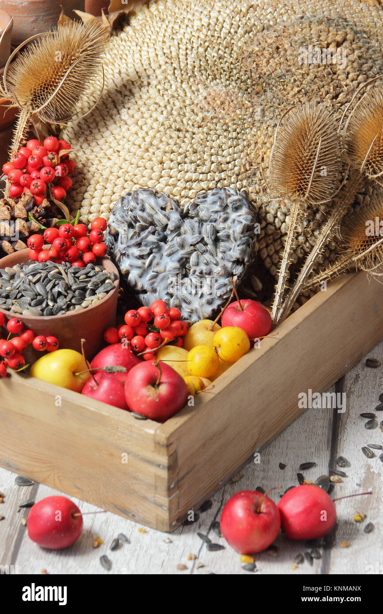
Estimate the distance between the camera and the yellow crab apple near [62, 369]. (Unit: cm) Round it.
About 65 centimetres.

In the actual world, the yellow crab apple near [62, 369] is how far from the spiky teasel head near [306, 154] in cm? Round it.
Best guess: 21 centimetres.

Depth reading at the red crab apple near [155, 390] in cm? Round it.
Depth: 62 centimetres.

Does the gap between the lens and the spiky teasel head near [306, 154] exceed 50 centimetres?
Yes

Tell me how far into the scene the spot at pixel [50, 324] sits, measured from the camera. (Unit: cm) Round it.
I'd estimate 67 centimetres.

Estimate, in the real 3D scene, the distance from the red crab apple near [155, 390] to the spot at pixel [231, 115]. (Unit: cm) Round it.
My estimate is 26 centimetres.

